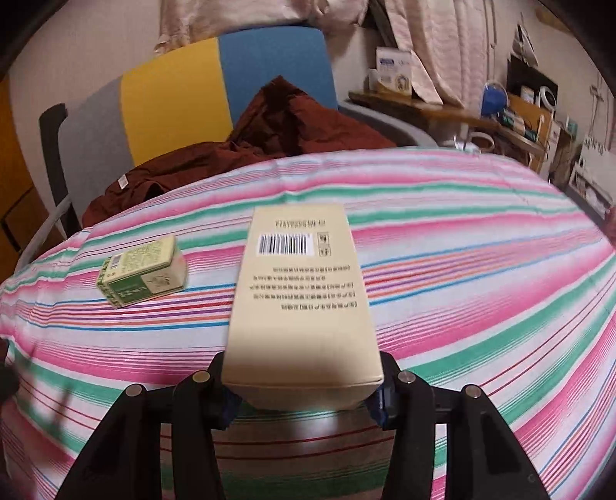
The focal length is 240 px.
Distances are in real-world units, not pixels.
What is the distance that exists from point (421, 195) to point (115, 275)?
0.924 feet

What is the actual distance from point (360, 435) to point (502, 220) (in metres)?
0.247

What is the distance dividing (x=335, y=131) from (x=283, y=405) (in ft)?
1.903

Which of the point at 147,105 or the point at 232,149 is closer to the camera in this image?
the point at 232,149

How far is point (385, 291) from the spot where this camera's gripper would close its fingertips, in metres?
0.057

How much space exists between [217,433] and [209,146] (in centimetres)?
75.6

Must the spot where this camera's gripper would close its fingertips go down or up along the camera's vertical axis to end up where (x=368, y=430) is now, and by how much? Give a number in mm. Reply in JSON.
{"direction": "down", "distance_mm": 38}

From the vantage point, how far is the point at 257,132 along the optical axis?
22.25 inches

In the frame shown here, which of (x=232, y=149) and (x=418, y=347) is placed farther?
(x=232, y=149)

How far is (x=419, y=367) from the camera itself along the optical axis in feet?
0.349

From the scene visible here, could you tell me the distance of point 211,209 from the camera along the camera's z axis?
0.223m

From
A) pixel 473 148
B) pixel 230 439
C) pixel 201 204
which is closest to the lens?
pixel 230 439

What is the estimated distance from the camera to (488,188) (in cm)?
22.7

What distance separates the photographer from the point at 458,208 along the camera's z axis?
198 millimetres

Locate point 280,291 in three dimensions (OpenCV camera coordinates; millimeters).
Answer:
(-8, 8, 88)

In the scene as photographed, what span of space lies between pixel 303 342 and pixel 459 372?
94 millimetres

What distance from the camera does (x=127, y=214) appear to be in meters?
0.251

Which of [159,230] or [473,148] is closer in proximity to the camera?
[159,230]

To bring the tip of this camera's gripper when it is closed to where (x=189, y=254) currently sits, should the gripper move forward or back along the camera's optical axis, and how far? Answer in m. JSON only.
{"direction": "forward", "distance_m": 0.051}

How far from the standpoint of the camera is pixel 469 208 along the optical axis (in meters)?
0.198

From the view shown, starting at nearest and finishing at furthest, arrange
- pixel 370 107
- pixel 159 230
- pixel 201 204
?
1. pixel 159 230
2. pixel 201 204
3. pixel 370 107

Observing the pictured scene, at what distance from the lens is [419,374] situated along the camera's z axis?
10.3 centimetres

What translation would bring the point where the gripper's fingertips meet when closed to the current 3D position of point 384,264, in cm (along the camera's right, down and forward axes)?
(5.5, -4.0, 2.8)

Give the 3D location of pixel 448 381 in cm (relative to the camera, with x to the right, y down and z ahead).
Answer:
(7.7, 5.9, 9.7)

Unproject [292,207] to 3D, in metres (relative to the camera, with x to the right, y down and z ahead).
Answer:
(-0.005, -0.033, 0.126)

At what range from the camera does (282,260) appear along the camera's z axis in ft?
0.325

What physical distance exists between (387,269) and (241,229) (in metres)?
0.123
